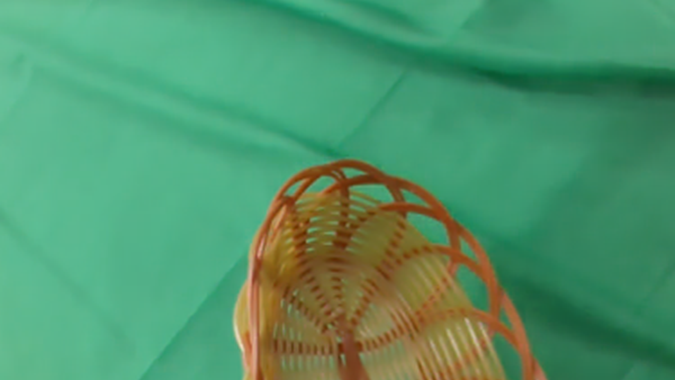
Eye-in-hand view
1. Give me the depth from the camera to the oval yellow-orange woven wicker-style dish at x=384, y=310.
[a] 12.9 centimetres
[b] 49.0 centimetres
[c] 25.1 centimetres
c
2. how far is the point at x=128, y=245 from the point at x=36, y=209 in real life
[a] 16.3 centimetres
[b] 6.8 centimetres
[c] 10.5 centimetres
b
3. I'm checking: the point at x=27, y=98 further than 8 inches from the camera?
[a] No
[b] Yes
b
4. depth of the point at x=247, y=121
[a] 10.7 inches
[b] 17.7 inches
b
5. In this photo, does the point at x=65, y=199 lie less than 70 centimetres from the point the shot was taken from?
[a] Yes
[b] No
a
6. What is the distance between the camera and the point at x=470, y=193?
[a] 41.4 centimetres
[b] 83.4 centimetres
a
